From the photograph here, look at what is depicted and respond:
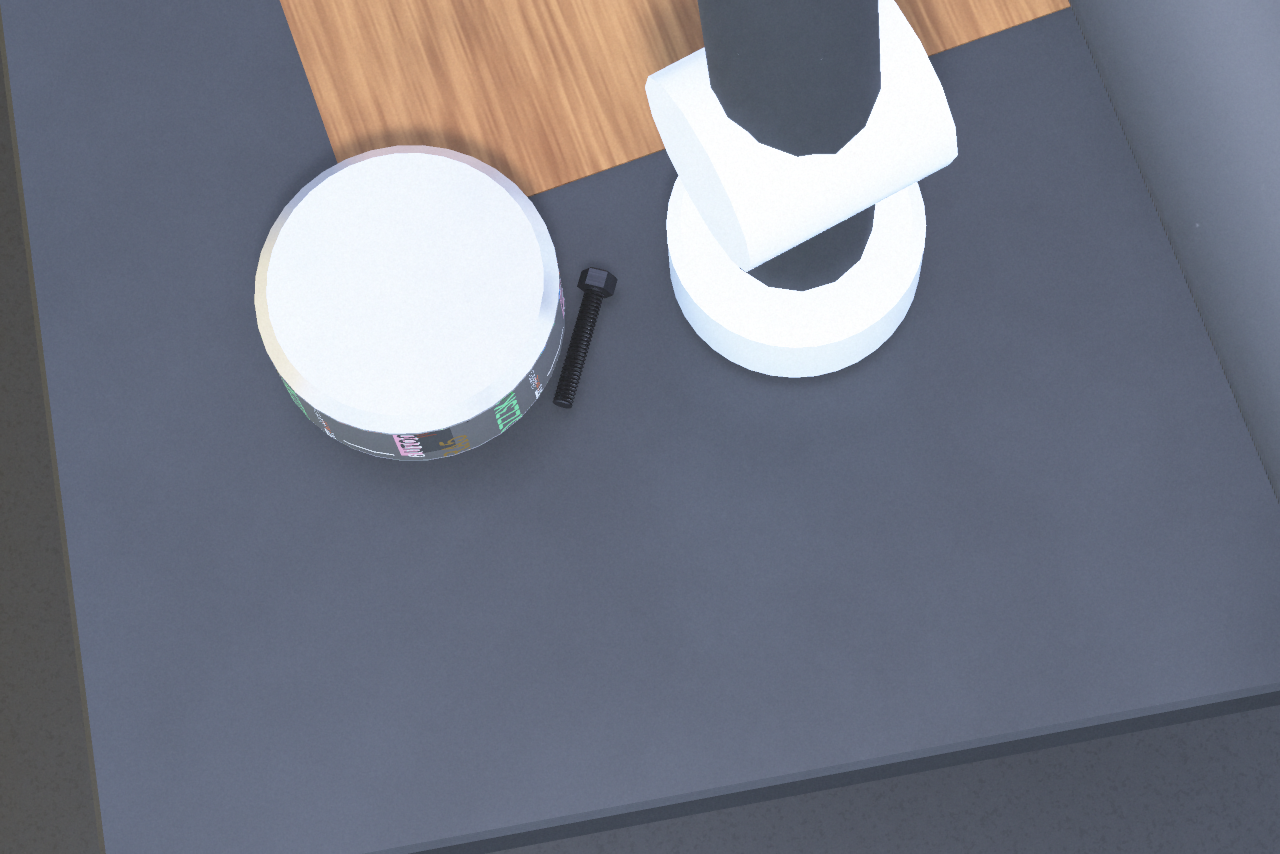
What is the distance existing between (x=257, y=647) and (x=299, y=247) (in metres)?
0.112

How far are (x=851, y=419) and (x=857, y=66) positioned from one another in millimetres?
161

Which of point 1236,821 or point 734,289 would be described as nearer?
point 734,289

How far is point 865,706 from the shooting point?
2.498ft

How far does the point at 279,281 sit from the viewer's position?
0.766m

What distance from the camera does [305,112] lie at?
819 millimetres

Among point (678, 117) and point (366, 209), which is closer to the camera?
point (678, 117)

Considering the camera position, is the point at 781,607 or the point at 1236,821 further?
the point at 1236,821

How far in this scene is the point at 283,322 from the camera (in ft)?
2.500

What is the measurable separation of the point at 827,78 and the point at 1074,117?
187mm

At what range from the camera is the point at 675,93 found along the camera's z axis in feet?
2.222

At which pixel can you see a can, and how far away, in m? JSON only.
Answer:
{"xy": [411, 302], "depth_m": 0.762}

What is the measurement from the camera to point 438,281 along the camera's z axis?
0.764 metres

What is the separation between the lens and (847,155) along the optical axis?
67.7cm

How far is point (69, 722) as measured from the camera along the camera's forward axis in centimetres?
146.2

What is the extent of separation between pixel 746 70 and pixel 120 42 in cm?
26.2

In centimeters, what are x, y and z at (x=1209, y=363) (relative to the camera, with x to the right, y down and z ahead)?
(16.2, -1.8, 78.6)

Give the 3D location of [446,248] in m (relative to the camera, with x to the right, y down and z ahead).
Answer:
(-0.054, -0.049, 0.766)
